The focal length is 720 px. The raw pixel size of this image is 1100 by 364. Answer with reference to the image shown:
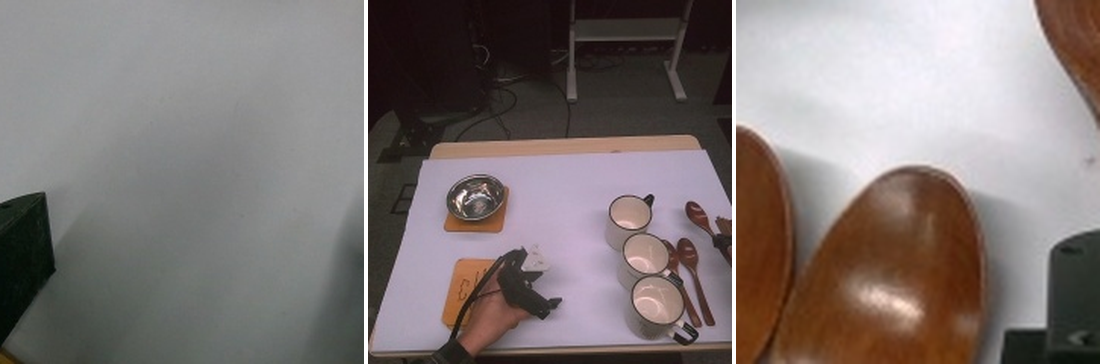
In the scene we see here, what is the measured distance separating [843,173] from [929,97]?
29 millimetres

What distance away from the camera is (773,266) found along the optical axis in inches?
6.51

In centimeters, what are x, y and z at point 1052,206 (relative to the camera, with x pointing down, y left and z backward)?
(0.6, -3.1, -16.5)

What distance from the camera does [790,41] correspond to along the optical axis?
0.684 ft

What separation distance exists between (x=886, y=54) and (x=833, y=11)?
2.3cm

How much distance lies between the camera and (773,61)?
206mm

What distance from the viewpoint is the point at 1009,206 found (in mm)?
167

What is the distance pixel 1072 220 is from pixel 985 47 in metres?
0.055

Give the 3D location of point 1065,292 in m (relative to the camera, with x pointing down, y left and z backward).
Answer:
(0.013, -0.018, -0.084)

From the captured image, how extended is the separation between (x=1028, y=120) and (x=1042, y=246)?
0.034 meters

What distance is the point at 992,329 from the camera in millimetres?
154

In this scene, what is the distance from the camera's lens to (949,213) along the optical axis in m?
0.152

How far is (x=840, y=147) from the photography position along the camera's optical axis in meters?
0.187

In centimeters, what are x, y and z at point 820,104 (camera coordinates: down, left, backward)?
(-2.0, 2.4, -19.5)

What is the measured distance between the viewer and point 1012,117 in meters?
0.179

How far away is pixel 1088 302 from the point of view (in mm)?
82
